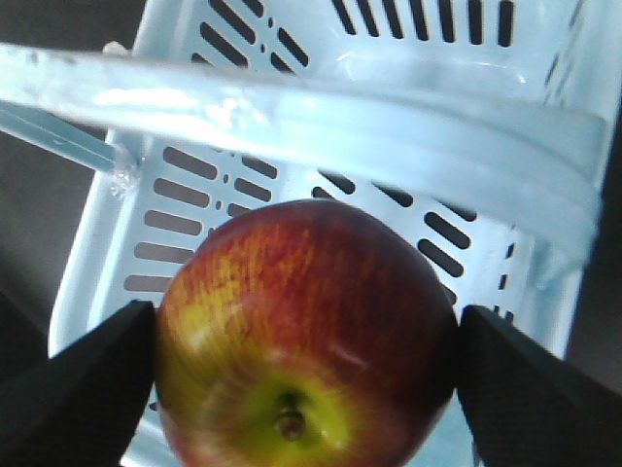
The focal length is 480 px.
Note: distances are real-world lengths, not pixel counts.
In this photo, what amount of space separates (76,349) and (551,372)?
0.300 ft

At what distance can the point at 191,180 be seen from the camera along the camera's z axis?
24.9 cm

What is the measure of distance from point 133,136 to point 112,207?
3.3cm

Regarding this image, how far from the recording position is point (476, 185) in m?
0.079

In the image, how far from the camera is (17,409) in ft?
0.251

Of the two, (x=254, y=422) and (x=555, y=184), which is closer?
(x=555, y=184)

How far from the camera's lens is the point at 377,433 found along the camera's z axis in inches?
3.96

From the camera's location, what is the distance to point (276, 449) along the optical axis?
10.2 cm

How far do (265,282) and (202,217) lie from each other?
6.91 inches

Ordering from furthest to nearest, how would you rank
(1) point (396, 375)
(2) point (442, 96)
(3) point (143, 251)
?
(3) point (143, 251)
(1) point (396, 375)
(2) point (442, 96)

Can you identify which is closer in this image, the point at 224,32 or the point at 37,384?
the point at 37,384

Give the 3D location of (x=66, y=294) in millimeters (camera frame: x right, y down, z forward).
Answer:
(-106, 32, 207)

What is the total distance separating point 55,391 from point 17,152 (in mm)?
476

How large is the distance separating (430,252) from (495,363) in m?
0.211

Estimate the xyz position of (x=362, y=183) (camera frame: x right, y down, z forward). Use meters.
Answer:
(0.033, -0.025, 0.328)

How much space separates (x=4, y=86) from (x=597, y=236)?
11.68 inches

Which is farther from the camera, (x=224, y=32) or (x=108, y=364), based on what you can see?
(x=224, y=32)

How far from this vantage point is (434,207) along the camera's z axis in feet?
1.024

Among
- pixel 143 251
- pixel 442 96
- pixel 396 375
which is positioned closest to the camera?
pixel 442 96

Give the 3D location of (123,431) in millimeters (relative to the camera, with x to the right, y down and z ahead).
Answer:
(-42, 46, 107)

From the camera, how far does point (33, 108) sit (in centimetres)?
16.6

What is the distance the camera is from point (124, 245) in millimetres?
218

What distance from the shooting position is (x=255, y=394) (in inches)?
3.93
